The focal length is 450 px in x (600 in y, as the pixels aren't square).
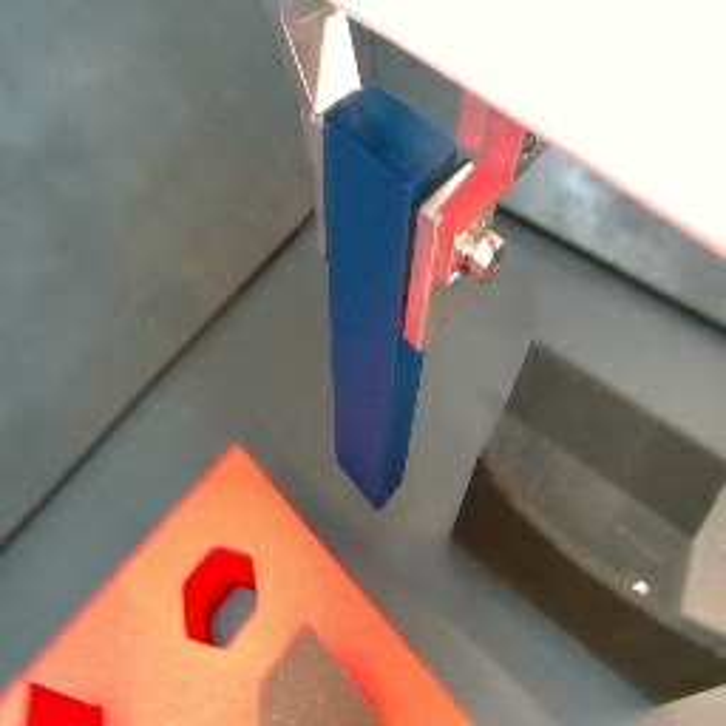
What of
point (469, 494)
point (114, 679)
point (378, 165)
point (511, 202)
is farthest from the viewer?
point (511, 202)

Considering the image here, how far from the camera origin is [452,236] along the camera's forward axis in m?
0.117

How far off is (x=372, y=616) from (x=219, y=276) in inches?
8.87

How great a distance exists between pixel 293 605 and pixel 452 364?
0.179 meters

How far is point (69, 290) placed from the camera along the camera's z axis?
0.907 ft

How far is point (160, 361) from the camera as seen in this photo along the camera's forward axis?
310mm

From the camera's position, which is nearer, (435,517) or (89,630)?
(89,630)

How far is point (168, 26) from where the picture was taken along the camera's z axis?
318mm

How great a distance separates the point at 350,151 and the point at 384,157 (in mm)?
11

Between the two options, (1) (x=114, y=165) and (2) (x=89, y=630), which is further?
(1) (x=114, y=165)

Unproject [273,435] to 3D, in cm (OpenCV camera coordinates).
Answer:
(-5.4, 3.4, 29.6)

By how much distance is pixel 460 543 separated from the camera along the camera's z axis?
0.851ft

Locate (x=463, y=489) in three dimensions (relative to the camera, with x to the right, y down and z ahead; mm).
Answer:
(68, 58, 278)

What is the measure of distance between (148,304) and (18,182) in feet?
0.290

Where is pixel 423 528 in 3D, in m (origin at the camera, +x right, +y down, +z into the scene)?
(0.042, 0.073, 0.266)

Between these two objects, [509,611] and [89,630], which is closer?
[89,630]

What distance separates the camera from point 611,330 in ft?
1.112

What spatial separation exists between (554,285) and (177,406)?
0.299 metres

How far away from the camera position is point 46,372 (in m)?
0.269

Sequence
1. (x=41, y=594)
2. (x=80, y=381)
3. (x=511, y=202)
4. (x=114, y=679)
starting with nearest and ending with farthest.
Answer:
(x=114, y=679) < (x=41, y=594) < (x=80, y=381) < (x=511, y=202)

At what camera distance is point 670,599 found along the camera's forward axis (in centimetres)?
24.1

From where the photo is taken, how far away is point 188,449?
29.0 cm

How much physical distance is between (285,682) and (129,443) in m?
0.202
